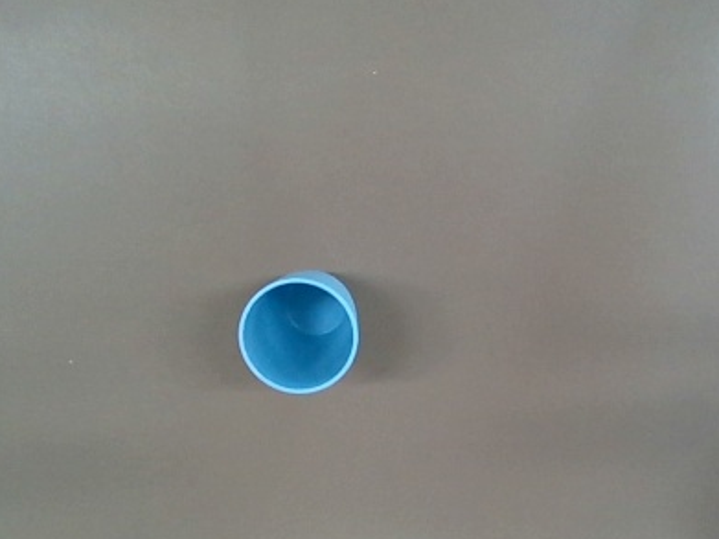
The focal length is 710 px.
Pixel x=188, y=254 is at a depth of 57.2 cm.
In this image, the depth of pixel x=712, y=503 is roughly 57.8 cm.
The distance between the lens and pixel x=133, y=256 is 57.4 cm.
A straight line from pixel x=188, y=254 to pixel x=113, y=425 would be 15.9 cm long.
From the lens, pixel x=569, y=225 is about 55.2 cm away.
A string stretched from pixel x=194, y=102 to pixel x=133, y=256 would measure 12.9 cm.
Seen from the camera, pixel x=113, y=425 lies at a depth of 59.5 cm.
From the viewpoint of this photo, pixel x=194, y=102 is 55.5 cm away.
